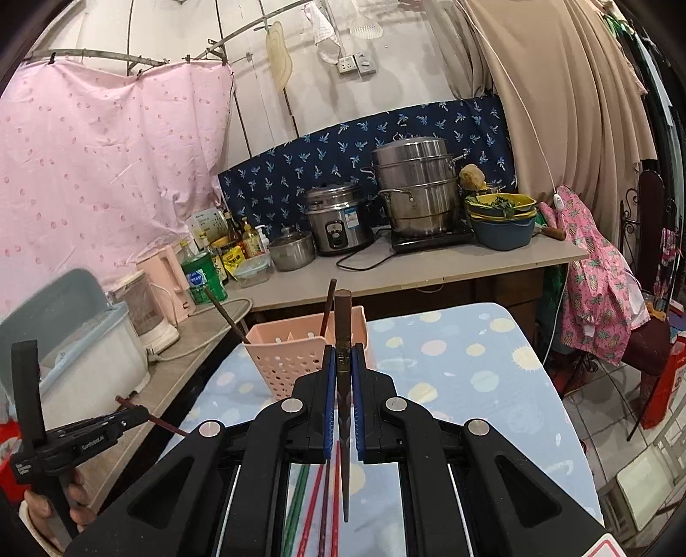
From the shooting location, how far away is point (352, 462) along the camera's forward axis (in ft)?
1.001

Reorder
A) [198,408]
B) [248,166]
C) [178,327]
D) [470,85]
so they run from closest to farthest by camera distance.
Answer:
[198,408], [178,327], [470,85], [248,166]

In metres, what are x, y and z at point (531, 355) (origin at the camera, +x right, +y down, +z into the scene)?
(0.324, 0.117, 0.368)

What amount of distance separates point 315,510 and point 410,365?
29.6 cm

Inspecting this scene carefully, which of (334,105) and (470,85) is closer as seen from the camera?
(470,85)

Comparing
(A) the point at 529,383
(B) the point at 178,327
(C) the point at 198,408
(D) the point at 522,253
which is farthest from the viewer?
(B) the point at 178,327

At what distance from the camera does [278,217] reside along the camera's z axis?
1.321m

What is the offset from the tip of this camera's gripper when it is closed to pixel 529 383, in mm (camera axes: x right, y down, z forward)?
(284, 112, 190)

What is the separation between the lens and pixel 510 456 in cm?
5.0

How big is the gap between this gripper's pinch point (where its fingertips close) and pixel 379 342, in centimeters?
42.8

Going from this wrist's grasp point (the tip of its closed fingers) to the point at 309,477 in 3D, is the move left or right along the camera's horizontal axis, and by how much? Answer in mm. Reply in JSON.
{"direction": "left", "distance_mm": 49}

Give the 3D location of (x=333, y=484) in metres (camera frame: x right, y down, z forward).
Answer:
(-0.015, 0.257, 0.277)

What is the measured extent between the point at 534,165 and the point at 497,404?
1023mm

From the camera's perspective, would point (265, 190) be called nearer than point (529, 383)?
No

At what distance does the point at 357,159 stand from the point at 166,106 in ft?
3.141

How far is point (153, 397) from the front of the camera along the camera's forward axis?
1.381 feet

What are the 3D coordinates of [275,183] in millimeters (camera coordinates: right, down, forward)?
(-342, -517, 1218)

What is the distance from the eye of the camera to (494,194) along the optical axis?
0.807 metres

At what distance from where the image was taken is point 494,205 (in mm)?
646

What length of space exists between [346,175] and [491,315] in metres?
0.910

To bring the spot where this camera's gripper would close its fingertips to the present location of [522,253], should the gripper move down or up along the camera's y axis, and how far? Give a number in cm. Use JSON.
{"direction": "up", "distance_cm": 13.9}

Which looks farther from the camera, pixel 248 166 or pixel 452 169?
pixel 248 166

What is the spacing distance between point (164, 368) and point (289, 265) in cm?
61.3

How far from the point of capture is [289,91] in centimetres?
107.4

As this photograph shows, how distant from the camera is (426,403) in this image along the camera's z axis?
0.363m

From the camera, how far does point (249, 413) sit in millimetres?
433

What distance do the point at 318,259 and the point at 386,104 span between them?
82.8cm
